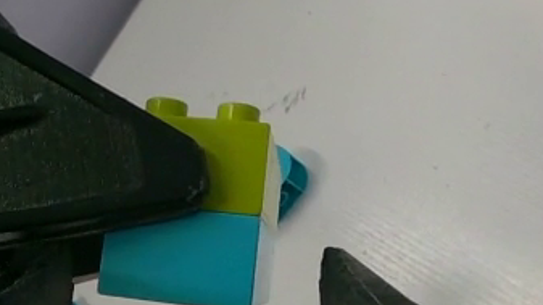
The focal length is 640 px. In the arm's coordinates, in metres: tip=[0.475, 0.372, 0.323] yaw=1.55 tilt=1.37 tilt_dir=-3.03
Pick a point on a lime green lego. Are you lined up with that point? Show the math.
Lime green lego: pixel (237, 142)
Spot straight below the gripper: (192, 262)
Offset right in the image ~ 0.025 m
Offset up in the image ~ 0.016 m
Image right, in the arm's axes = (cos(yaw), sin(yaw)) = (cos(1.55), sin(1.55)) = (0.021, 1.000)
Image up, in the arm's axes = (-sin(yaw), cos(yaw)) = (-1.000, 0.021)
Move = offset right * image right + offset up * image up = 0.025 * (0.021, 1.000) + 0.016 * (-1.000, 0.021) = (-0.015, 0.025) m
New position = tip + move = (0.475, 0.372) + (-0.015, 0.025) = (0.460, 0.397) m
Distance to move = sqrt((-0.015)**2 + 0.025**2) = 0.029 m
Lined up (within 0.02 m)? 0.029 >= 0.02, so no
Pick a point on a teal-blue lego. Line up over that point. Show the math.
Teal-blue lego: pixel (205, 259)
Spot straight below the gripper: (192, 262)
Offset right in the image ~ 0.015 m
Offset up in the image ~ -0.007 m
Image right, in the arm's axes = (cos(yaw), sin(yaw)) = (cos(1.55), sin(1.55)) = (0.021, 1.000)
Image up, in the arm's axes = (-sin(yaw), cos(yaw)) = (-1.000, 0.021)
Move = offset right * image right + offset up * image up = 0.015 * (0.021, 1.000) + (-0.007) * (-1.000, 0.021) = (0.007, 0.015) m
New position = tip + move = (0.475, 0.372) + (0.007, 0.015) = (0.482, 0.387) m
Distance to move = sqrt(0.007**2 + 0.015**2) = 0.017 m
Lined up already (within 0.02 m)? 0.017 < 0.02, so yes
